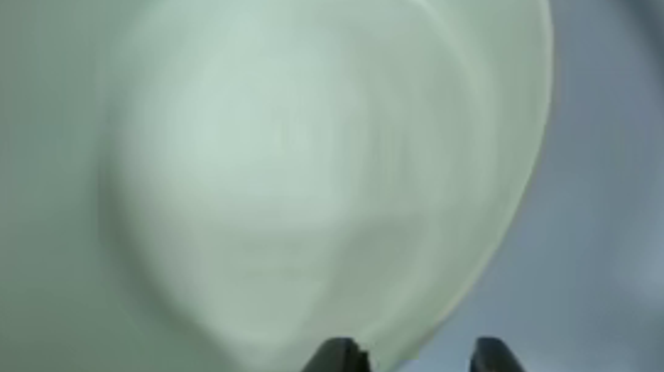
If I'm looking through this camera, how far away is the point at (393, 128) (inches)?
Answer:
The point at (393, 128) sits about 6.2in away.
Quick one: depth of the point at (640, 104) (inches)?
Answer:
It's 5.7in away.
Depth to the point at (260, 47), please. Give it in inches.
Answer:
The point at (260, 47) sits about 6.7in away.
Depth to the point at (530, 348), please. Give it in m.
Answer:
The point at (530, 348) sits about 0.146m away.
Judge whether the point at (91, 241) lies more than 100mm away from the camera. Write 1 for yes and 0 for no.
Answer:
1
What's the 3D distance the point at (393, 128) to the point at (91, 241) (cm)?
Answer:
Looks like 6.3cm.
